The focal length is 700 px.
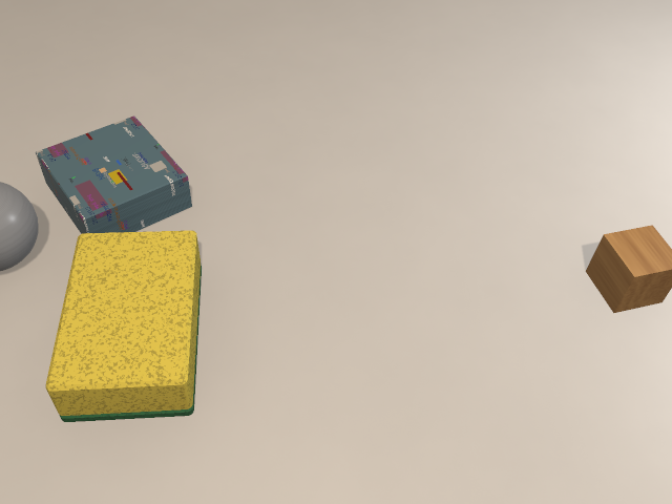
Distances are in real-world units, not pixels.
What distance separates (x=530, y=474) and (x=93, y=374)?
9.18 inches

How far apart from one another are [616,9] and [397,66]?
259 mm

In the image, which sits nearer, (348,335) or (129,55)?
(348,335)

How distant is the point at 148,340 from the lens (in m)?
0.37

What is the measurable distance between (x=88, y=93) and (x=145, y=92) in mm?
45

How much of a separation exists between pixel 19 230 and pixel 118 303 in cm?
8.5

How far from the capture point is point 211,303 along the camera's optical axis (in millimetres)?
431

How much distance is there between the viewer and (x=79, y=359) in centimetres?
35.9

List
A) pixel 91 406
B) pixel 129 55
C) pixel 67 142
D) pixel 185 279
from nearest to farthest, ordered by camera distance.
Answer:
1. pixel 91 406
2. pixel 185 279
3. pixel 67 142
4. pixel 129 55

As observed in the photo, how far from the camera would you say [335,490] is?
1.168ft

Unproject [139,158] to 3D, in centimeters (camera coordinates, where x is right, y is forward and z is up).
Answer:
(-13.4, 47.3, 6.4)

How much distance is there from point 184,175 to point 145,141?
1.84 inches

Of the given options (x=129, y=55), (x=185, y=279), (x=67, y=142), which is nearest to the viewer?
(x=185, y=279)

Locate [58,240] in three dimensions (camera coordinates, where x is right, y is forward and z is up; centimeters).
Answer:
(-18.3, 45.9, 0.7)

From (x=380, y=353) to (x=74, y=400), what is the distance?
0.562 ft

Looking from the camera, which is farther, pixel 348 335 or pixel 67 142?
pixel 67 142

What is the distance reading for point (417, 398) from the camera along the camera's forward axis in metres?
0.39

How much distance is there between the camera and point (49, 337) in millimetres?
409

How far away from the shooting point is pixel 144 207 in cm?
45.8

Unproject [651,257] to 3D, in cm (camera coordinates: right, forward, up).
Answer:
(19.4, 42.7, -0.4)

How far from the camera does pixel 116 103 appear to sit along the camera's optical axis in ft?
1.84

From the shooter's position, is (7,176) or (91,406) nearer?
(91,406)

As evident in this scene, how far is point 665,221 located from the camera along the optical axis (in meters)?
0.50
